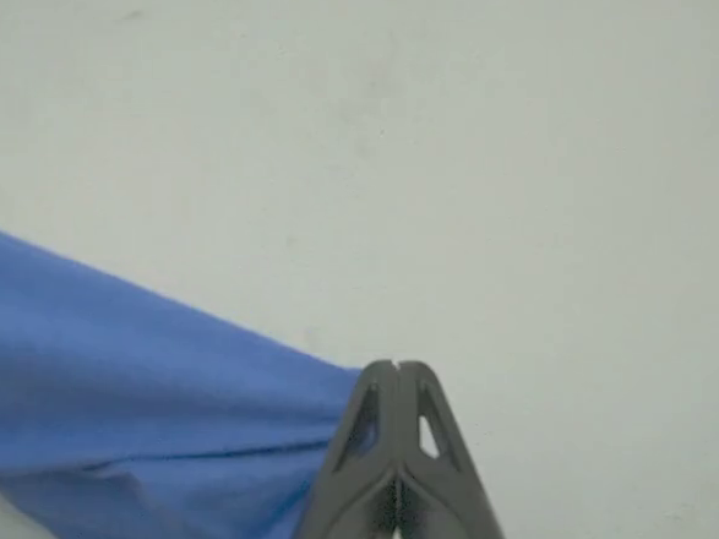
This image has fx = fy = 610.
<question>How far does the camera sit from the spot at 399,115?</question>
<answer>Looks like 264 millimetres.</answer>
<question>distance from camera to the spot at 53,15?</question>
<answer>Maybe 225 millimetres.</answer>
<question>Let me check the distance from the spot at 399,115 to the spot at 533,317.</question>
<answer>Straight line: 105 millimetres.</answer>
